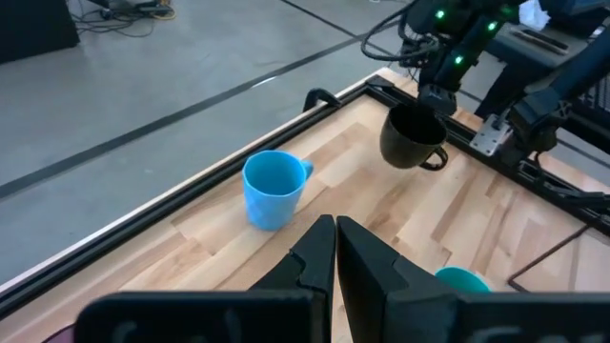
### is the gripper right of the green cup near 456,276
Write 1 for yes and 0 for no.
0

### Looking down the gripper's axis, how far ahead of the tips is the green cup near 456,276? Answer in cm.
About 19.4 cm, forward only.

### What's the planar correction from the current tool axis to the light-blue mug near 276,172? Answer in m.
Shift 0.059 m to the left and 0.106 m down.

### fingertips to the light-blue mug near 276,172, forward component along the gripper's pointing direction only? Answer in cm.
That'd be 35.8 cm.

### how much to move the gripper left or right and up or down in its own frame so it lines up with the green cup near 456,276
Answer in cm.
In the gripper's own frame, pointing the fingers straight at the green cup near 456,276 calls for a shift of 15.9 cm to the right and 17.4 cm down.

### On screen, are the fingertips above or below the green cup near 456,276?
The fingertips appear above the green cup near 456,276 in the picture.

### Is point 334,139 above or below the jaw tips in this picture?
In the picture, point 334,139 is above the jaw tips.

